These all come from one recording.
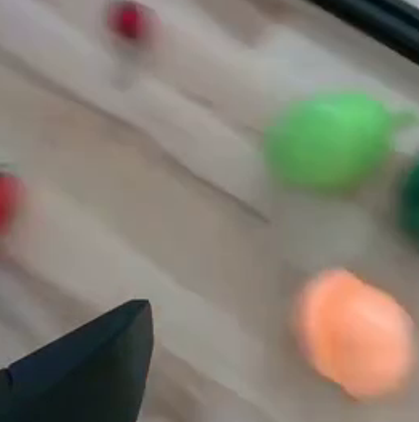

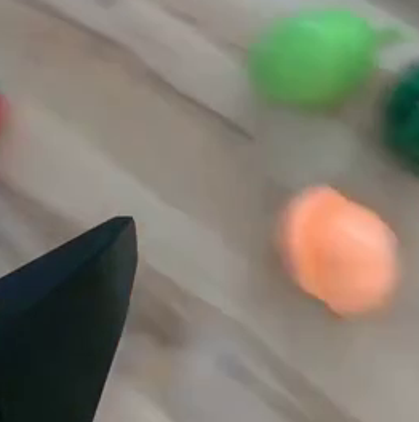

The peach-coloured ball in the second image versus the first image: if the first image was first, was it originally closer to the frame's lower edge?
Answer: yes
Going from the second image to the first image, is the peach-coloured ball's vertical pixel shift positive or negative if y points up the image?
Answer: negative
